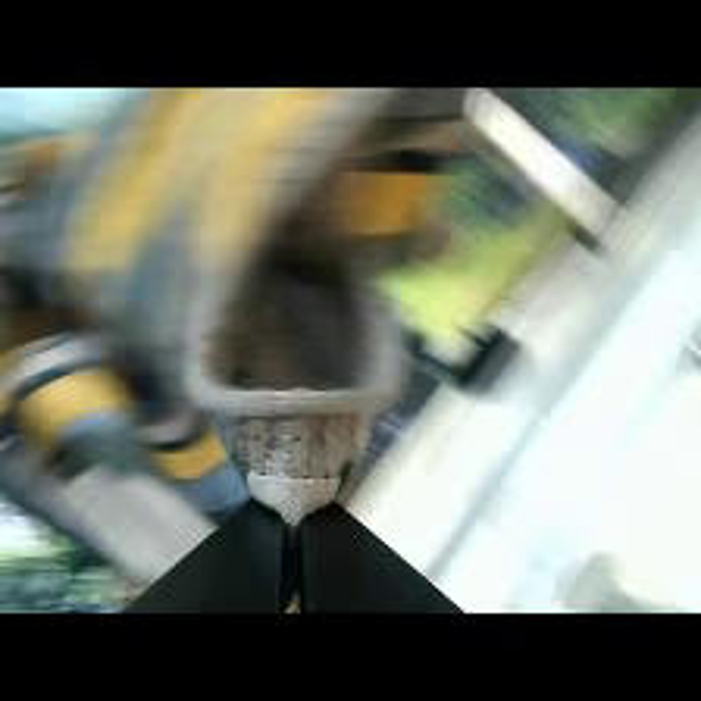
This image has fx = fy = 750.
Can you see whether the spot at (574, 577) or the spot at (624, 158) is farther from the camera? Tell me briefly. It's the spot at (624, 158).
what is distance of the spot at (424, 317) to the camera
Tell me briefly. Roughly 0.592 m from the viewpoint.
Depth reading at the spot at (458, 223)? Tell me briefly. The camera is 0.615 m from the spot at (458, 223).
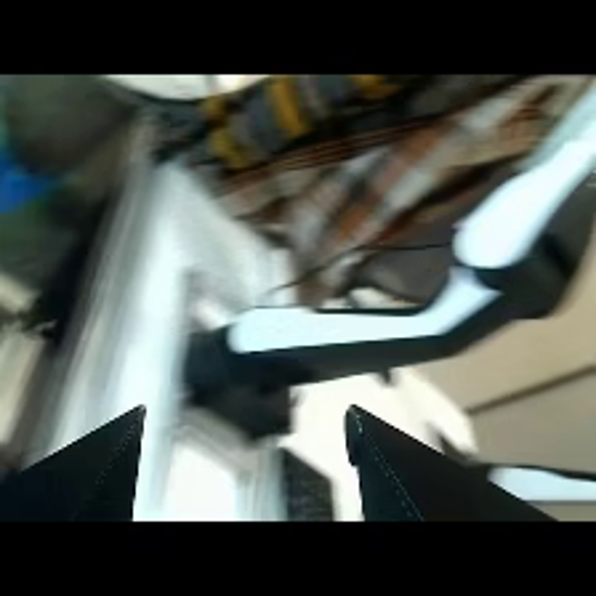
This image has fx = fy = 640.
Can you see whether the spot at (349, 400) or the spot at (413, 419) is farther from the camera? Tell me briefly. It's the spot at (413, 419).
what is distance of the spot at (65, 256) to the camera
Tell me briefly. Roughly 0.770 m from the viewpoint.
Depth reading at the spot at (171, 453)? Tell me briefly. The camera is 0.693 m from the spot at (171, 453).
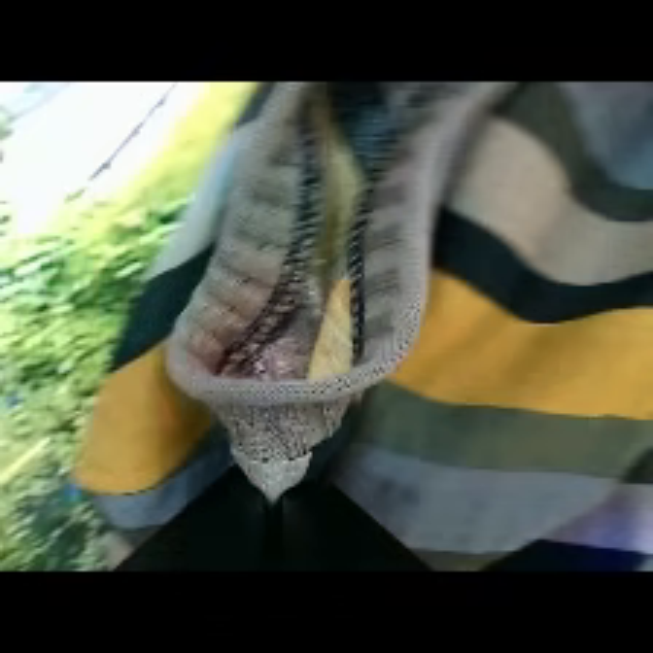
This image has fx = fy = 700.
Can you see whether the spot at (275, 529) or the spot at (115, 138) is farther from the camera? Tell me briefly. It's the spot at (115, 138).
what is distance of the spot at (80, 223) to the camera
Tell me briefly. Roughly 0.156 m from the viewpoint.
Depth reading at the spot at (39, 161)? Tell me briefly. The camera is 0.148 m from the spot at (39, 161).
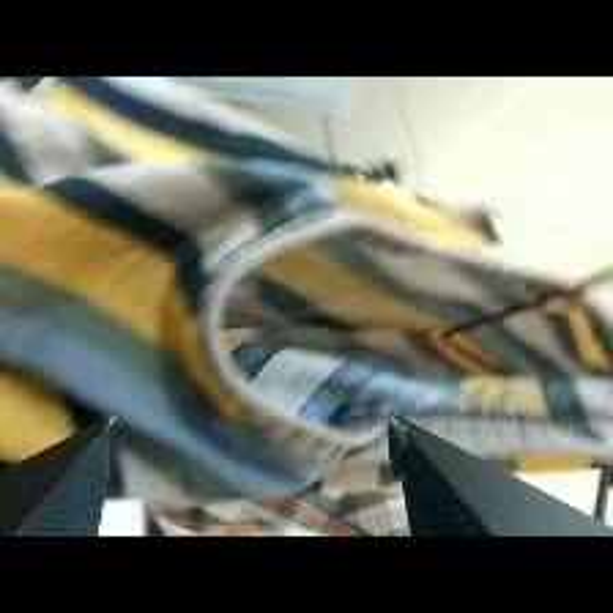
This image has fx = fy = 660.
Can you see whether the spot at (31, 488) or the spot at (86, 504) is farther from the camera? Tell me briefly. It's the spot at (86, 504).
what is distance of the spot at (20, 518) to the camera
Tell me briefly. Roughly 0.112 m from the viewpoint.
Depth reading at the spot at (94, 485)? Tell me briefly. The camera is 0.143 m from the spot at (94, 485).
